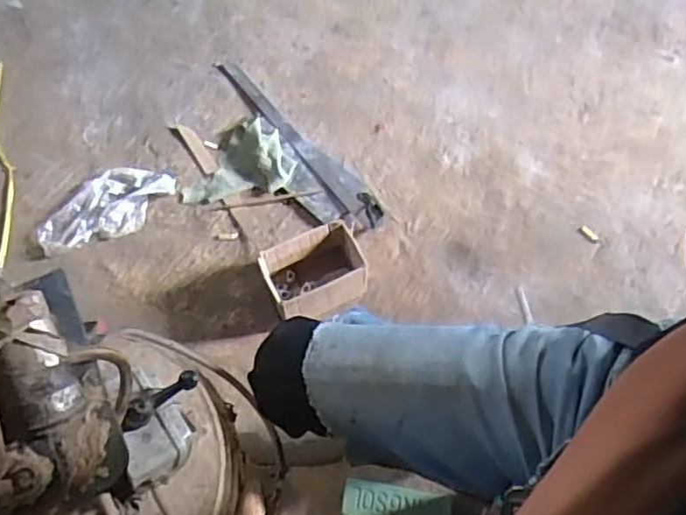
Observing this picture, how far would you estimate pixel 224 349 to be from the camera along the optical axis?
1.06 m

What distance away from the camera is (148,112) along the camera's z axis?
1329mm

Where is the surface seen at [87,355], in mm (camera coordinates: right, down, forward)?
(-169, 65, 429)

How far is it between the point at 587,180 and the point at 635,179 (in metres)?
0.09

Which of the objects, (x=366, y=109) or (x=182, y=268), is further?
(x=366, y=109)

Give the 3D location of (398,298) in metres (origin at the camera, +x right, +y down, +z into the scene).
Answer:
(0.097, 0.071, 1.117)

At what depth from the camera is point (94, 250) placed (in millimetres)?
1166

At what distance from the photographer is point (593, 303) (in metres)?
1.14

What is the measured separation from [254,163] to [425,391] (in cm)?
75.3

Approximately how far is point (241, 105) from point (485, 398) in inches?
36.81

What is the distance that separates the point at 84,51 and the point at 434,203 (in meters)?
0.84

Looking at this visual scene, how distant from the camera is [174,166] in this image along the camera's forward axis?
1245 mm

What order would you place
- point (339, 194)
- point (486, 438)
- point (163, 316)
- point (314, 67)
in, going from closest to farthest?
point (486, 438), point (163, 316), point (339, 194), point (314, 67)

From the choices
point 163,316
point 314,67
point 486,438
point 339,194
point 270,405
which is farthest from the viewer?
point 314,67

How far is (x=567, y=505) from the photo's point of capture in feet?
1.10

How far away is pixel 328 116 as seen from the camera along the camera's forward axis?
4.388 feet

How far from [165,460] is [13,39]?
1270 millimetres

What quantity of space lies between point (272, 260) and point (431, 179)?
1.254ft

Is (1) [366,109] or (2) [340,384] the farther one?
(1) [366,109]

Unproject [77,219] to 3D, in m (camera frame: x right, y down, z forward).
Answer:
(-0.489, -0.070, 1.190)

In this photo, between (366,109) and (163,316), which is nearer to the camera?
(163,316)

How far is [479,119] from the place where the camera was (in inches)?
52.62

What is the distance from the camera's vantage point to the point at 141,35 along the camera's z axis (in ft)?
4.71
